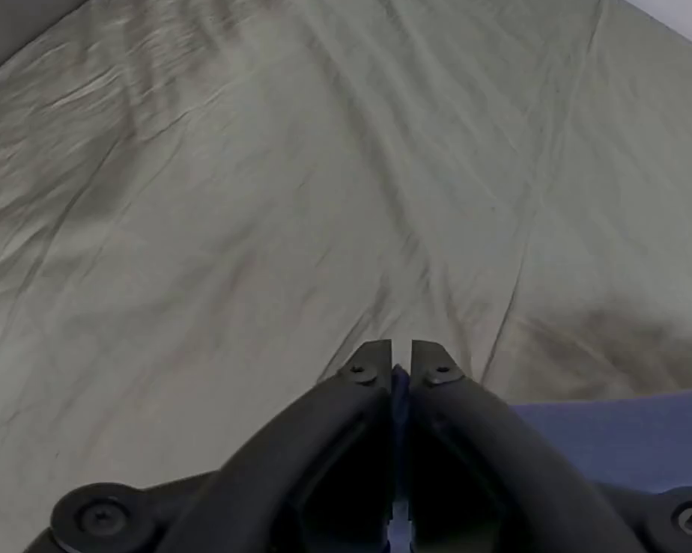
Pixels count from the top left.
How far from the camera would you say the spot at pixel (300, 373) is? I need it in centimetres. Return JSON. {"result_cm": 27.4}
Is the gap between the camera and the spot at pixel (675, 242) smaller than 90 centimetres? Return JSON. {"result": true}
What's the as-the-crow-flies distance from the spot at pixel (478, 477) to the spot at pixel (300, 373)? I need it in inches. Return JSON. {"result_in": 8.3}
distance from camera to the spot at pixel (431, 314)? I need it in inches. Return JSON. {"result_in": 11.9}
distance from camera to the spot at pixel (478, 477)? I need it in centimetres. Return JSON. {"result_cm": 7.0}
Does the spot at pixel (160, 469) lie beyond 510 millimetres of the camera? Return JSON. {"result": false}
